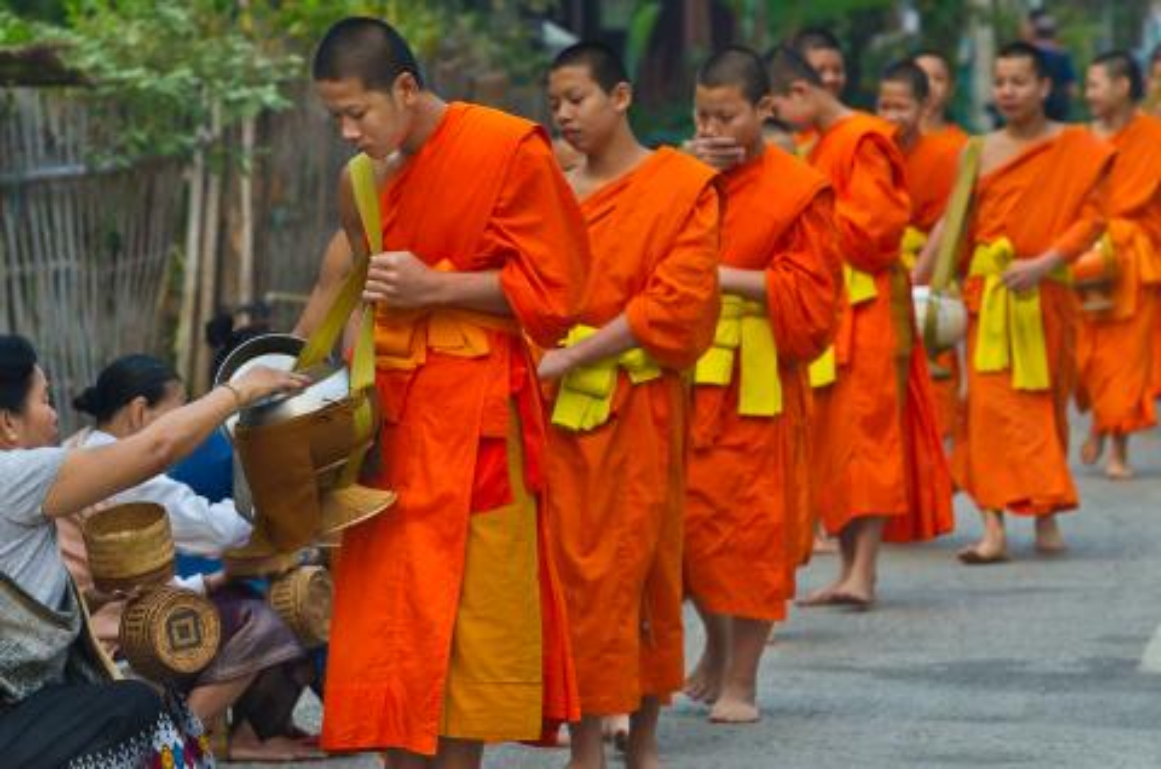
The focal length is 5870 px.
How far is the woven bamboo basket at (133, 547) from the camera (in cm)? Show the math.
Endpoints: (84, 547), (175, 547)
True span ≈ 18.8 cm
Span in the image = 175 − 84 = 91 px
Depth = focal length × true span ÷ span in the image = 5870 × 18.8 ÷ 91 = 1212.7 cm
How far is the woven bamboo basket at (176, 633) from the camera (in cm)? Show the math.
Endpoints: (119, 633), (221, 633)
True span ≈ 21.6 cm
Span in the image = 221 − 119 = 102 px
Depth = focal length × true span ÷ span in the image = 5870 × 21.6 ÷ 102 = 1243.1 cm
